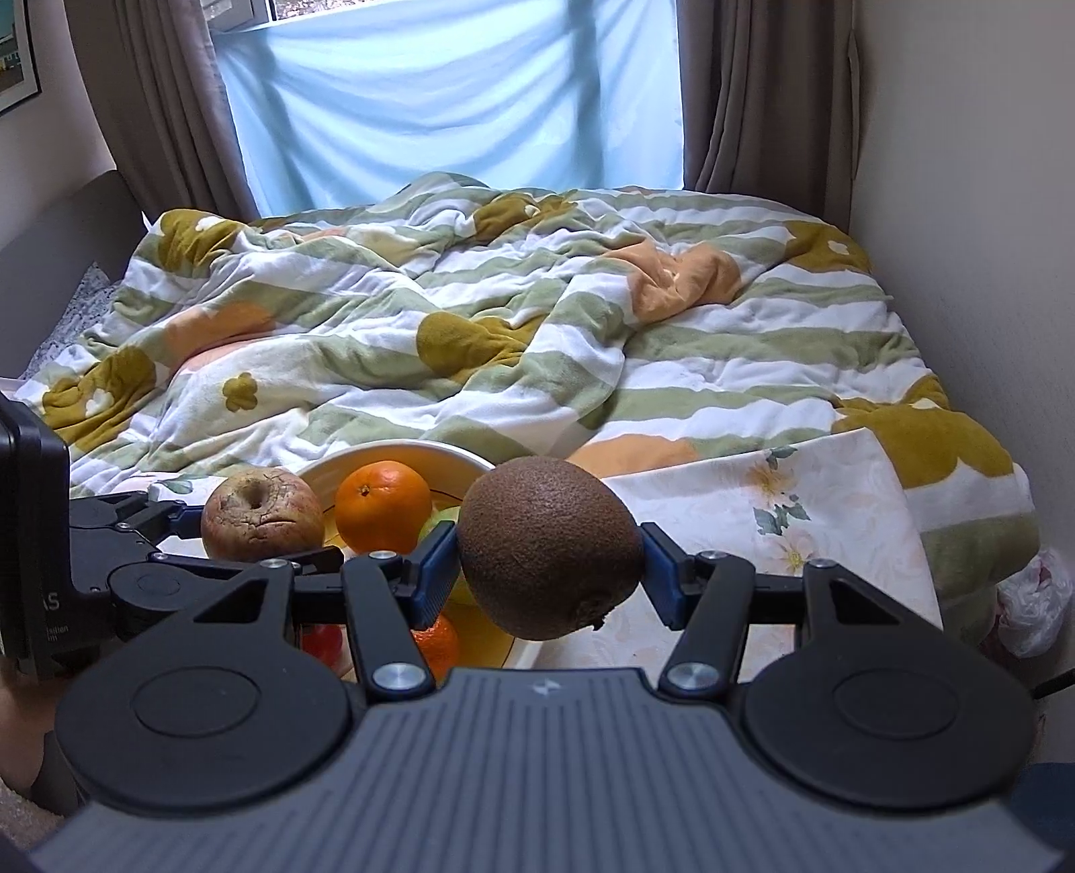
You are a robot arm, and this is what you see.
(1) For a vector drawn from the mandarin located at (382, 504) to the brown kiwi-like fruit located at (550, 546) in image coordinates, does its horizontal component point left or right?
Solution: right
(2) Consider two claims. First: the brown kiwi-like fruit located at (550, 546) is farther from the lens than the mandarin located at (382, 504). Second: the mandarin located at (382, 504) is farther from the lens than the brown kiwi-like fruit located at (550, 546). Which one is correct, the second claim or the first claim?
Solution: the second claim
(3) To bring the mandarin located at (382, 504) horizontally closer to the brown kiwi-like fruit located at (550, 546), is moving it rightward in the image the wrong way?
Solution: no
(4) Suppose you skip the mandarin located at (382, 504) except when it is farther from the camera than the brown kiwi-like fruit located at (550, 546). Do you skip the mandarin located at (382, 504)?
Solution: no
